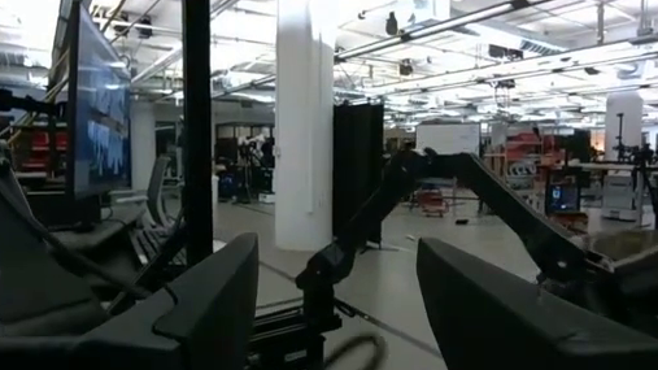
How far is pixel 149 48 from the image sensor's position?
4.512m

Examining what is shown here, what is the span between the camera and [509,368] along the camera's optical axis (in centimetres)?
7.1

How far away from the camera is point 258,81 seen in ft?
15.654

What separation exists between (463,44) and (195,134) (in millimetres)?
5084

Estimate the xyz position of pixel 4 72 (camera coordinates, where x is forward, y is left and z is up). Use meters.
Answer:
(4.495, 3.708, 1.291)

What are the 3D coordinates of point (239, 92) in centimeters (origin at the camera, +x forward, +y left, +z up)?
(483.0, 105.2, 107.6)

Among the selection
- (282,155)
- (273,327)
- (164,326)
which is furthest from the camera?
(282,155)

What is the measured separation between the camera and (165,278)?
0.672m

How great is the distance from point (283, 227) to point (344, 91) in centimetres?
215.8

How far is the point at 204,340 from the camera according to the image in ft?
0.214

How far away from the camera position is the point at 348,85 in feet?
17.050

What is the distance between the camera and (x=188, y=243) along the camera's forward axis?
2.108ft

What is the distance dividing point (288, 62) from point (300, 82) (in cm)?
22.4

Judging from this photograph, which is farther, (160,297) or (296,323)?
(296,323)

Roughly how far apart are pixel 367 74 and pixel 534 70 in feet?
6.303

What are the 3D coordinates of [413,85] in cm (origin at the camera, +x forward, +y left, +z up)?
(517.8, -101.5, 121.9)

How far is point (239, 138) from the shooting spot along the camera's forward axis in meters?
4.870

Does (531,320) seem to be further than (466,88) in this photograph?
No

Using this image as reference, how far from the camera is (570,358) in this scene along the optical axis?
5.8cm

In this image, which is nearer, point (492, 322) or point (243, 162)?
point (492, 322)

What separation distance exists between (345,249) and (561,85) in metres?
5.207

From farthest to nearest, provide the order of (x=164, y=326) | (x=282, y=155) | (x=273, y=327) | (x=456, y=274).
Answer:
(x=282, y=155) > (x=273, y=327) > (x=456, y=274) > (x=164, y=326)
